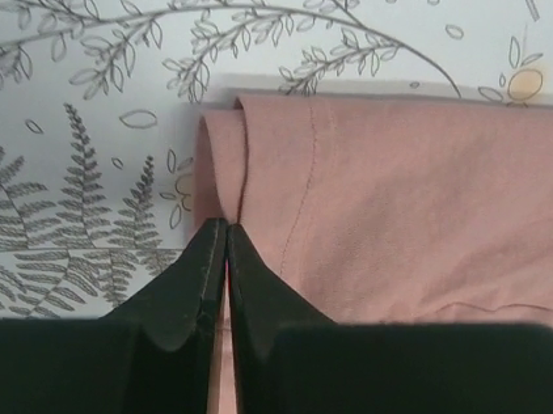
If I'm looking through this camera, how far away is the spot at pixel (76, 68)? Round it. Approx. 13 centimeters
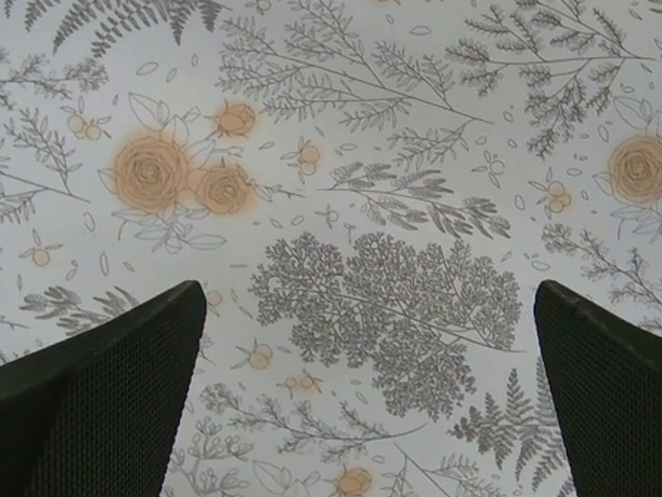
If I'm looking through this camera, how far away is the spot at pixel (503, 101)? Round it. Approx. 32 centimeters
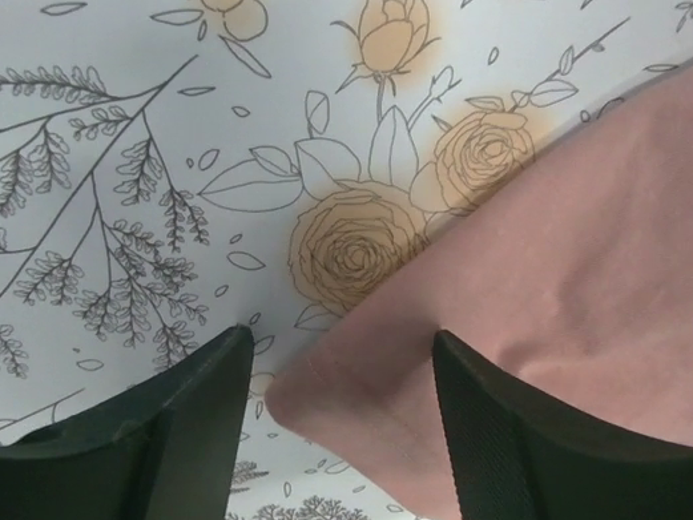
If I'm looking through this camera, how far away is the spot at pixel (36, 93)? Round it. Approx. 12 centimeters
